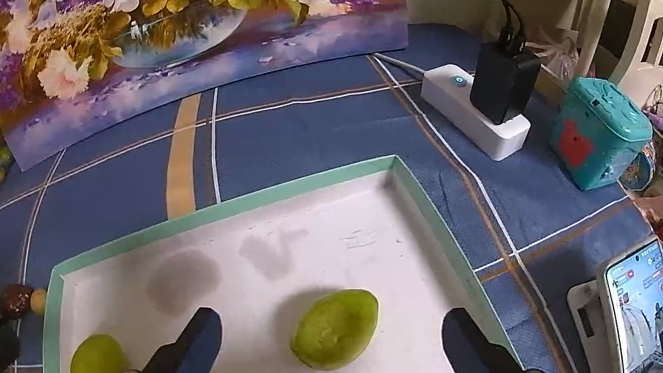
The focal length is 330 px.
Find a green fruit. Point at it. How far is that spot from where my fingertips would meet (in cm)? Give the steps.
Where the fingertips would meet: at (332, 314), depth ≈ 12.9 cm
Green fruit: at (338, 325), depth ≈ 16.0 cm
Ahead = object depth - fingertip depth = 16.0 - 12.9 = 3.1 cm
Right of the fingertips ≈ 0.3 cm
Down from the fingertips ≈ 1.5 cm
Distance = √(ahead² + right² + down²) = √(3.1² + 0.3² + 1.5²) = 3.5 cm
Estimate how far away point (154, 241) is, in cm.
21.4
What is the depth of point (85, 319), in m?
0.196
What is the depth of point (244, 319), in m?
0.196
